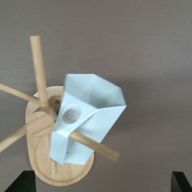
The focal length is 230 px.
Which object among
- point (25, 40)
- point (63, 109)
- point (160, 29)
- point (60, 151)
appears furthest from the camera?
point (160, 29)

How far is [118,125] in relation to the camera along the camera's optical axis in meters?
0.528

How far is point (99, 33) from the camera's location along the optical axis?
1.678ft

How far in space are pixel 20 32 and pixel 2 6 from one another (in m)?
0.061

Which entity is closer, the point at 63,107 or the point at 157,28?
the point at 63,107

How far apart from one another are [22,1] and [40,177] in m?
0.371

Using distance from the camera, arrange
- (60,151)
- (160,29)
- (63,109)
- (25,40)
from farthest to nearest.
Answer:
(160,29)
(25,40)
(60,151)
(63,109)

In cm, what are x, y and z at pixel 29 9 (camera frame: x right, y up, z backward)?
(-13.6, 18.0, -49.2)

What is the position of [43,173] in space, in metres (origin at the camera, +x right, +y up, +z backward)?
(-0.112, -0.167, -0.508)

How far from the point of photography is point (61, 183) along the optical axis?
51.0 centimetres

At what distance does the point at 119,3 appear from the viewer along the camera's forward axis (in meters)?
0.513

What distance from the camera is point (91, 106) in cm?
25.8

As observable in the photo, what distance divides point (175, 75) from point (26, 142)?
371 mm

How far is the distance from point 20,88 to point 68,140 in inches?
10.95

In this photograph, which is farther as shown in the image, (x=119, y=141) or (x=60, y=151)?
(x=119, y=141)

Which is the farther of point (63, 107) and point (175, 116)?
point (175, 116)

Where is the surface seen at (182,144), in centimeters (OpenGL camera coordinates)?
(21.3, -12.0, -55.0)

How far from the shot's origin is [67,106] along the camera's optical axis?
0.832 ft

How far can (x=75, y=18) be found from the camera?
1.653 ft

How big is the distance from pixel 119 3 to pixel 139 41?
0.312 feet

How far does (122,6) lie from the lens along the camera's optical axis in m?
0.514

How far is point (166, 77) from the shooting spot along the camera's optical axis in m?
0.535

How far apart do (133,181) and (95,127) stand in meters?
0.321
